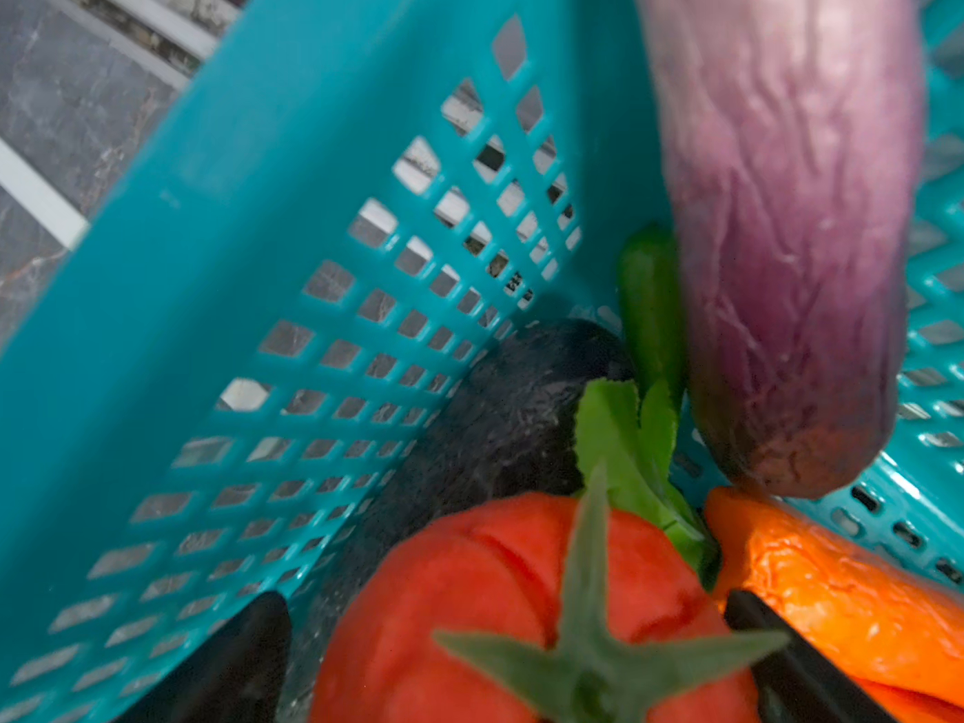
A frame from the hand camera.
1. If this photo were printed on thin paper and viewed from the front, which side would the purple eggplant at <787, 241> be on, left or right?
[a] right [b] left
a
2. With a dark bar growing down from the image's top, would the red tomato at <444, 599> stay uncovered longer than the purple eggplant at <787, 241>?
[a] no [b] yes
b
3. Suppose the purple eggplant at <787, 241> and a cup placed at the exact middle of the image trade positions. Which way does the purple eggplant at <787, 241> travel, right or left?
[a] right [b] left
b
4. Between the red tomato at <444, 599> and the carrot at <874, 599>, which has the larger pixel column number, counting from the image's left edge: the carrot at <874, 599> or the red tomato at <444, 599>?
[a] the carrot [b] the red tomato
a
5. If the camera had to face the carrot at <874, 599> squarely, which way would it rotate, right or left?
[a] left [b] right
b
